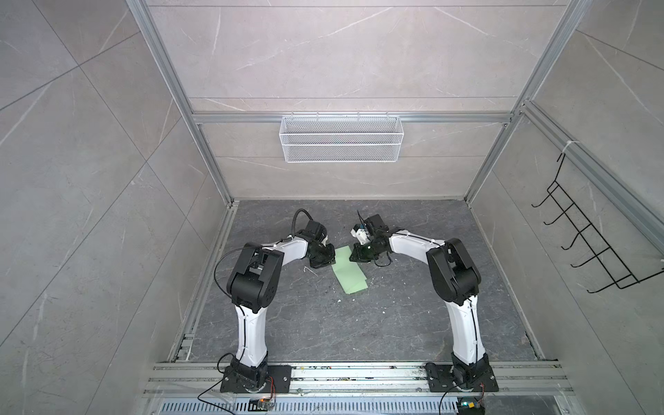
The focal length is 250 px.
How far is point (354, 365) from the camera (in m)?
0.778
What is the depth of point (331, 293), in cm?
92.7
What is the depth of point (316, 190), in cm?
123.4
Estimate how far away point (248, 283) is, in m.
0.545
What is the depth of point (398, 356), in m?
0.795
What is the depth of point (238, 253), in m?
1.035
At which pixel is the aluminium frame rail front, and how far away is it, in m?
(177, 379), 0.760 m
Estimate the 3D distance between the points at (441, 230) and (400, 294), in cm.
37.2
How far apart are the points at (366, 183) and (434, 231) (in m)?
0.379
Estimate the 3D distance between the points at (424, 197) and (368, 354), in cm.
80.1
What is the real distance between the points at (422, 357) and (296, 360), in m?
0.395
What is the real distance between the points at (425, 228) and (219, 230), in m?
0.948
